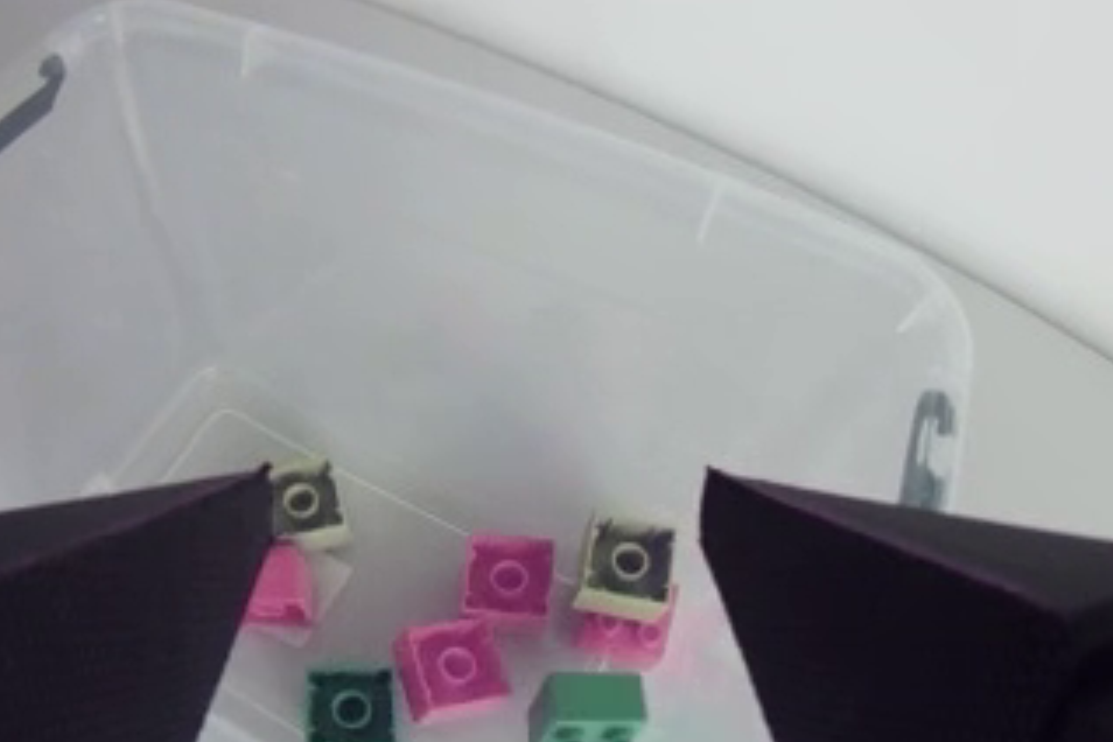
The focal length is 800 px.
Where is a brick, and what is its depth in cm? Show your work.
Pixel: (505, 582)
Opposite edges: (463, 579), (551, 579)
Span in pixels = 551 - 463 = 88 px
Actual span ~ 3.2 cm
Distance = focal length * actual span / span in pixels = 800 * 3.2 / 88 = 29.1 cm
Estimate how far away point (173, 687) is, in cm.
7.4
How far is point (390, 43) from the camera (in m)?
0.54
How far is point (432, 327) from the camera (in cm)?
26.6
